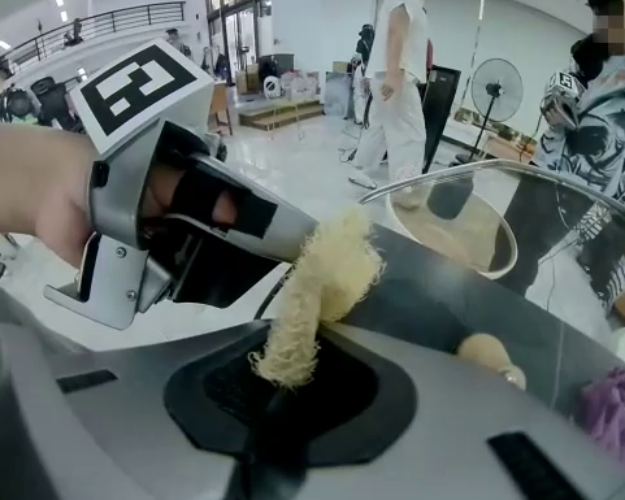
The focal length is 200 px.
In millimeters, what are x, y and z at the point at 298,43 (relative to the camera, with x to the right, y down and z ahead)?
(-242, -4331, 2788)

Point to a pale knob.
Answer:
(484, 350)

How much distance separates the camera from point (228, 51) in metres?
3.708

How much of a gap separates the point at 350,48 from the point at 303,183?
3.372m

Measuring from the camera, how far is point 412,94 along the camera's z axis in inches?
35.79

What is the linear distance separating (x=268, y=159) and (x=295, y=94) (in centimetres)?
237.0

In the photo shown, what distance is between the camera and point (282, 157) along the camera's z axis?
1.972 metres

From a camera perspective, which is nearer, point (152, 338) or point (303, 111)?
point (152, 338)

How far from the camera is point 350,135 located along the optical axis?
251.0 centimetres

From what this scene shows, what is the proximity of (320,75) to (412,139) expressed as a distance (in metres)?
3.603

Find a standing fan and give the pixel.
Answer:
(495, 90)

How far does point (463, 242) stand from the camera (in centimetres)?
95.5

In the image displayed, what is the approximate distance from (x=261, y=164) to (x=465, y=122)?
3413 mm

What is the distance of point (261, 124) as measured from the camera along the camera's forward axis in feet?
8.293

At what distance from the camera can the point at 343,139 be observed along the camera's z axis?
2.391 metres

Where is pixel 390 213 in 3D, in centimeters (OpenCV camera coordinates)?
(29.6, -13.3, 70.6)

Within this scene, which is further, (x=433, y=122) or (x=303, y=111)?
(x=303, y=111)

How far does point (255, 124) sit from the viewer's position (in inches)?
101.13

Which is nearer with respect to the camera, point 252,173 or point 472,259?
point 472,259
